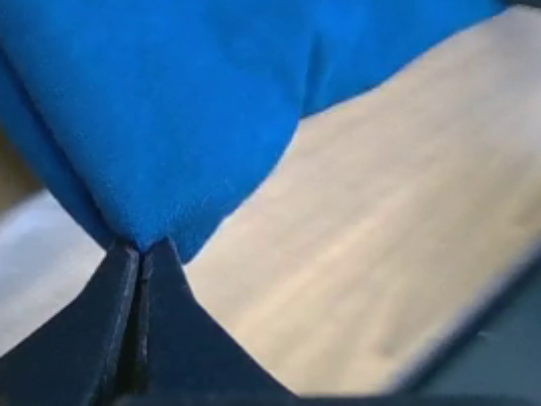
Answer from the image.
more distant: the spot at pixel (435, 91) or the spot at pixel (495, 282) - the spot at pixel (495, 282)
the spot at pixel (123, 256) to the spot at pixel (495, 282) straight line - 9.8 in
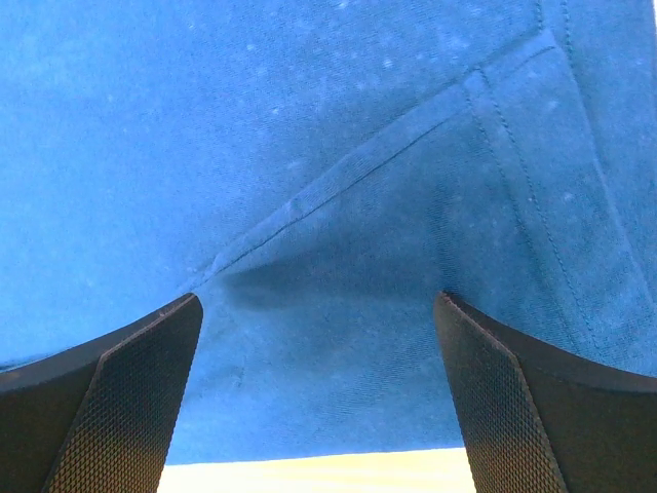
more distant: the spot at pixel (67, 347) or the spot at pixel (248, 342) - the spot at pixel (67, 347)
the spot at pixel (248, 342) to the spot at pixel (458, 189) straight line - 4.5 in
